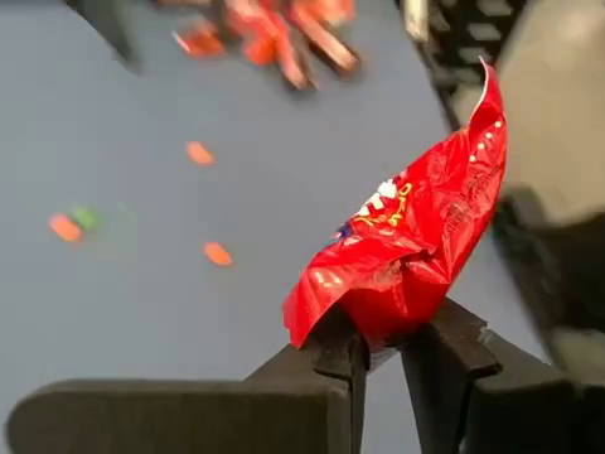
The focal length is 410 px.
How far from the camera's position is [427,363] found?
0.074 metres

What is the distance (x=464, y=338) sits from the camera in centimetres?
6.8

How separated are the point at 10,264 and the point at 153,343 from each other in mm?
142

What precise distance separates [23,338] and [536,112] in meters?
1.876

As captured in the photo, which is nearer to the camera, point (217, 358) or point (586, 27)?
point (217, 358)

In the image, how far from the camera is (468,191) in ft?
0.247

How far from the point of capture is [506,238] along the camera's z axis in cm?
34.6

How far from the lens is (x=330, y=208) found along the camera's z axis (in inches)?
15.23

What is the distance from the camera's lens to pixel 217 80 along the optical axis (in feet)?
1.560

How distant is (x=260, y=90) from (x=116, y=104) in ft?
0.498

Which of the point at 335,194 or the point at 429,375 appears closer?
the point at 429,375

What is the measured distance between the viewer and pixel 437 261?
71 mm

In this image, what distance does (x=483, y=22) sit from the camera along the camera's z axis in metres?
0.629

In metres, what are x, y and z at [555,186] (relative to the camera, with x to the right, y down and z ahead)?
(0.949, -0.154, 1.444)

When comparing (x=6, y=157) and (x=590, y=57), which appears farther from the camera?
(x=590, y=57)

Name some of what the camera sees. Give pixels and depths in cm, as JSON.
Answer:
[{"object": "red candy wrapper", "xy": [410, 233], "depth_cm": 7.3}]

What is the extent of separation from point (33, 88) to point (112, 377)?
1.091 ft

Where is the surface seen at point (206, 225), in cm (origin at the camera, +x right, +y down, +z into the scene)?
(-8.5, -0.2, 37.6)
